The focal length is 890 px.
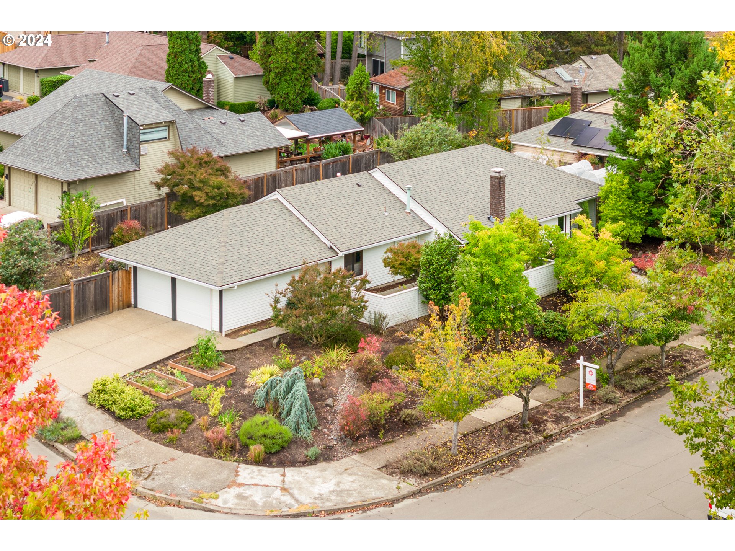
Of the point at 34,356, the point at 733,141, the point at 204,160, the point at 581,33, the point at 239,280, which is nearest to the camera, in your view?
the point at 34,356

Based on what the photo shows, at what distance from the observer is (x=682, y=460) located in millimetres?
23312

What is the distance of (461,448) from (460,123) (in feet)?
113

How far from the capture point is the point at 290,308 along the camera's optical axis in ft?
95.3

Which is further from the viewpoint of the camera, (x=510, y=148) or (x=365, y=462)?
(x=510, y=148)

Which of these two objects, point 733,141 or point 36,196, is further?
point 36,196

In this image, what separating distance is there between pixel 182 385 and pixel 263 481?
19.0 ft

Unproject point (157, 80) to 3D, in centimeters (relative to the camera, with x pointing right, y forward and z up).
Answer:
(-1294, 5500, 1202)

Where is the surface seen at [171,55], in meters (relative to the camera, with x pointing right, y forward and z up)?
(-11.67, 53.19, 13.13)

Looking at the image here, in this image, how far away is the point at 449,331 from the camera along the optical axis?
22.7 m

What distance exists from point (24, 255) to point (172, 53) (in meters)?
26.0

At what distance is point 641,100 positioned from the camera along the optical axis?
38219 millimetres

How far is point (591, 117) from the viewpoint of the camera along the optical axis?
48.7 m

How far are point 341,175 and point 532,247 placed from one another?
55.2 feet

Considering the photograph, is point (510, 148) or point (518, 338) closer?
point (518, 338)

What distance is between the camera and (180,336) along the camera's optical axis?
1172 inches

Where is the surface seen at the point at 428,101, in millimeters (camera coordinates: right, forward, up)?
(3634, 53125, 10354)

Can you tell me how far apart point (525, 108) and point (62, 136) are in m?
30.2

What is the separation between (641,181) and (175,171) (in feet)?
65.1

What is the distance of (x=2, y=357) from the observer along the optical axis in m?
12.5

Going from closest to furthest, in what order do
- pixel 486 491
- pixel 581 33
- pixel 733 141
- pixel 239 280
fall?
pixel 733 141 → pixel 486 491 → pixel 239 280 → pixel 581 33

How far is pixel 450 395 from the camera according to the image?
2212 cm

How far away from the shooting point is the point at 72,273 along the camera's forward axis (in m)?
33.9
